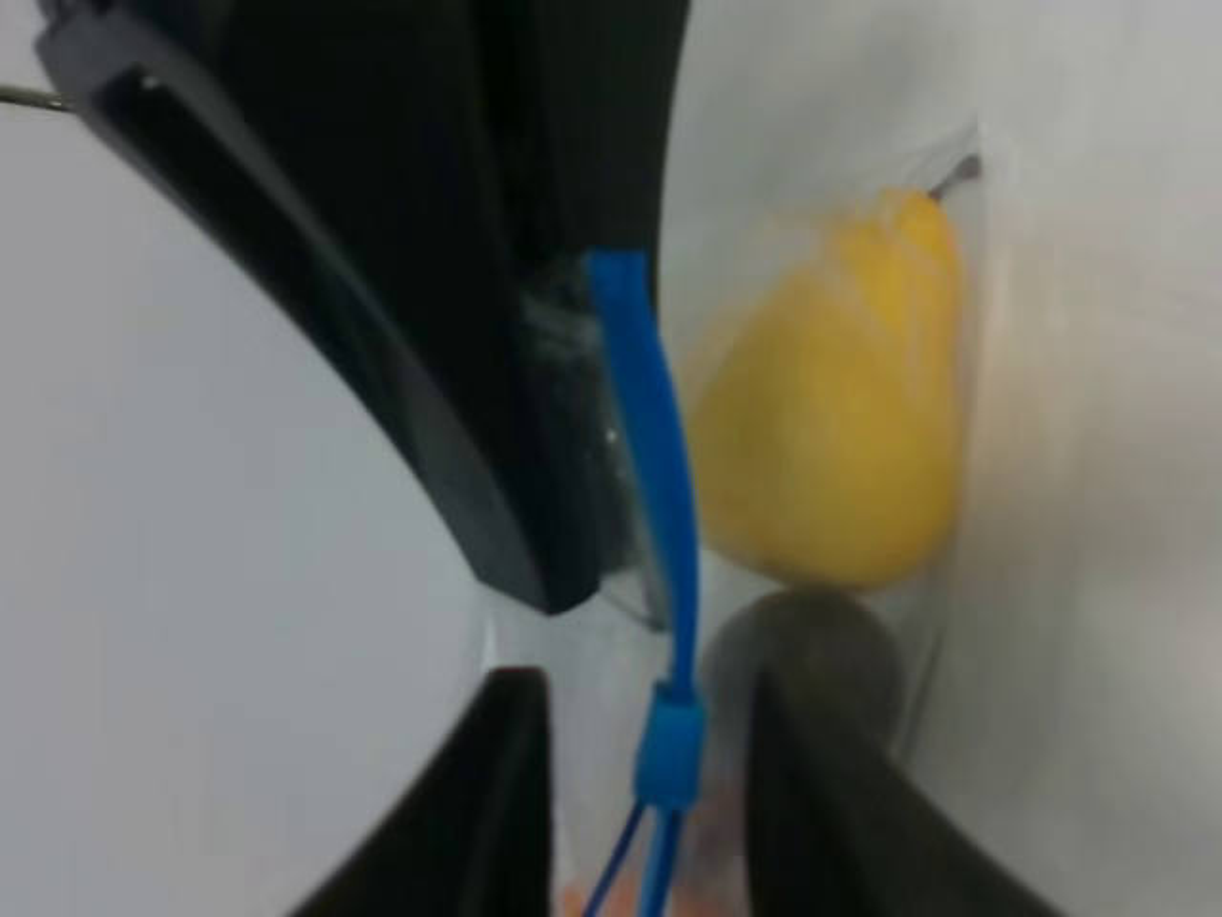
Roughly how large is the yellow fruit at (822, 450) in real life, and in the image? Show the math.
Real span ≈ 6.9 cm
Edges: (821, 581), (825, 226)
Span in pixels = √((825 − 821)² + (581 − 226)²) = 355 px
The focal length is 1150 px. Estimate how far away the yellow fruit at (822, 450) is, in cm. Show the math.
Depth = focal length × real span / span in pixels = 1150 × 6.9 / 355 = 22.4 cm
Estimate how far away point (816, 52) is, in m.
0.300
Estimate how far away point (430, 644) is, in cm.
45.7
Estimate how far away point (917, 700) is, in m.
0.271
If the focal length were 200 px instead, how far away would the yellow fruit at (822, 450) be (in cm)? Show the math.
Depth = focal length × real span / span in pixels = 200 × 6.9 / 355 = 3.9 cm
